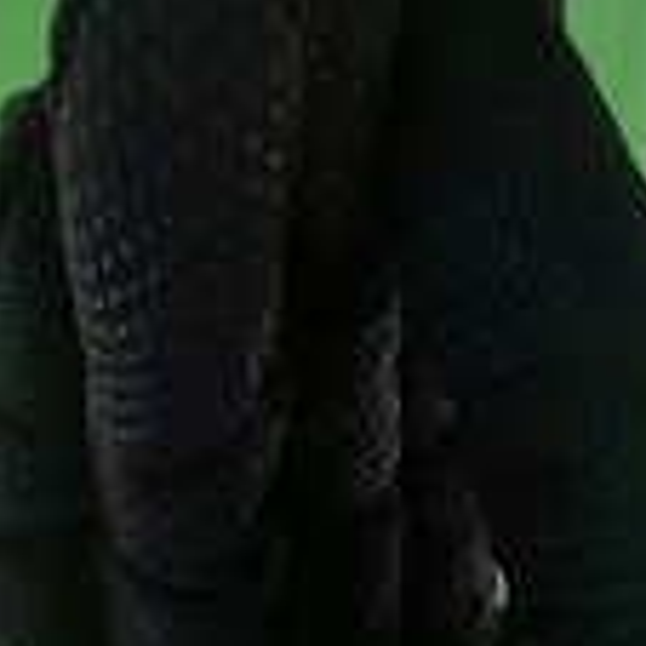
| the spot at (620,48) observed depth | 1.42 metres. |
| viewer distance to the spot at (637,145) | 1.47 metres. |
| point-to-point distance the spot at (637,145)–the spot at (637,100) | 0.06 metres. |
| the spot at (637,122) depth value | 1.46 metres. |
| the spot at (637,122) ↔ the spot at (620,48) distance | 0.11 metres. |
| range to the spot at (637,100) | 1.45 metres. |
